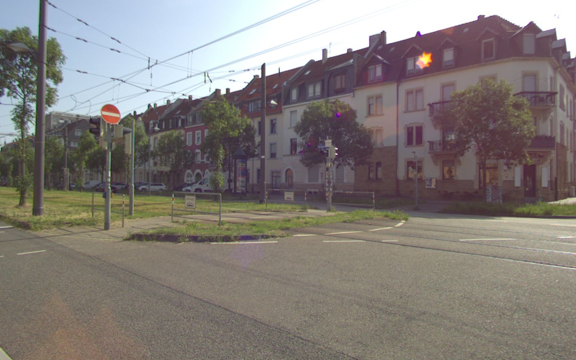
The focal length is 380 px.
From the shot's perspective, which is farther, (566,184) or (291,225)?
(566,184)

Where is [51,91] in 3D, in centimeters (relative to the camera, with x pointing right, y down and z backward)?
(-1149, -419, -1773)

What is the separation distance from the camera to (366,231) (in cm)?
1032

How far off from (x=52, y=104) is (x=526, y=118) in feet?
86.7

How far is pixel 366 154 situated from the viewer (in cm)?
3304

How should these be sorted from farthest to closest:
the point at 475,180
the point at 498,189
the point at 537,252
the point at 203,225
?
1. the point at 475,180
2. the point at 498,189
3. the point at 203,225
4. the point at 537,252

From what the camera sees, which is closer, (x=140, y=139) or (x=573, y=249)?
(x=573, y=249)

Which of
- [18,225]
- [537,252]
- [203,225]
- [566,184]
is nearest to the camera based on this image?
[537,252]

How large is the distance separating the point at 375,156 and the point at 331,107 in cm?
874

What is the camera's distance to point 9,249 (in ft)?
26.1

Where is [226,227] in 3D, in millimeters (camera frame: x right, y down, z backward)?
(-1719, 1285, -10370)

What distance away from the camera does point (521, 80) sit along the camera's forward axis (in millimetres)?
31942

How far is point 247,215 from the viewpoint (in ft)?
48.9

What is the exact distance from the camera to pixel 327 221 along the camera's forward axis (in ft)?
40.5

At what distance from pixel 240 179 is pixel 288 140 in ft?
39.9

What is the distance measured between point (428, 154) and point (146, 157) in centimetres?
4581

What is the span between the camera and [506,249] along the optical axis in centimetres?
768

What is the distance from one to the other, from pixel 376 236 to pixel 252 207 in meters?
11.0

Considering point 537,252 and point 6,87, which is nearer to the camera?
point 537,252

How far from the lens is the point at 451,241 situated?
8.51m

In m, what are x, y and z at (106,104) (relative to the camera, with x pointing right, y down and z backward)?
(-5.22, -2.12, -10.56)

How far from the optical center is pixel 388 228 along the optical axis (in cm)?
1090

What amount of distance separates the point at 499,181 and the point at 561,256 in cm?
2857
